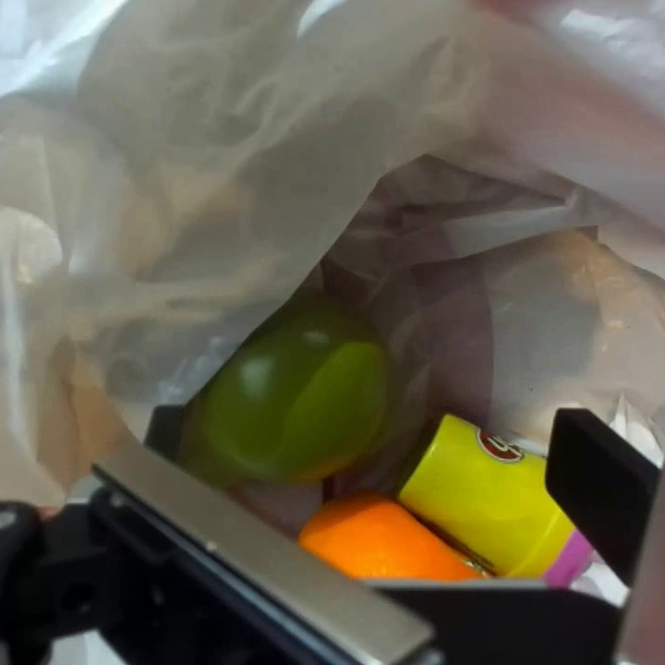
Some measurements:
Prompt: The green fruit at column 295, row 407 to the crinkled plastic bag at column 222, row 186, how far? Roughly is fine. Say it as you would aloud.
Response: seven centimetres

